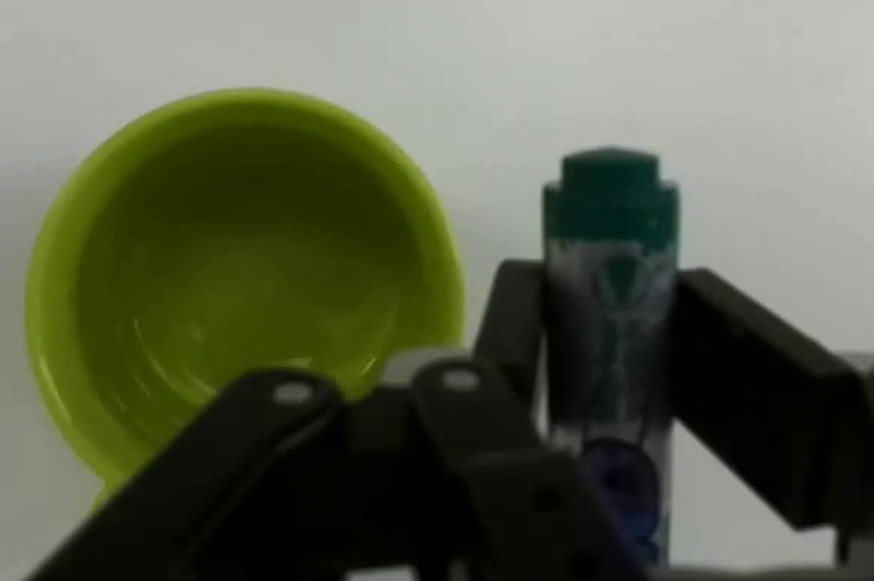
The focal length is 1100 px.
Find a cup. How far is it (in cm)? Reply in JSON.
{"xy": [242, 243], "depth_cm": 30.2}
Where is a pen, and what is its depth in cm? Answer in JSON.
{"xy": [615, 219], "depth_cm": 15.2}
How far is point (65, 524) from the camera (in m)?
0.30
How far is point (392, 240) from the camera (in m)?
0.28
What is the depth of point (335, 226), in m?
0.29
